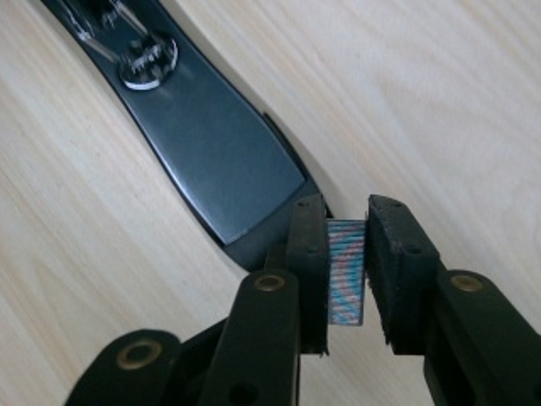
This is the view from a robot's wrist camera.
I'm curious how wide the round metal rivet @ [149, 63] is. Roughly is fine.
I'd estimate 3 cm.
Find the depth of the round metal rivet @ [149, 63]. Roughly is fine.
Estimated at 15 cm.
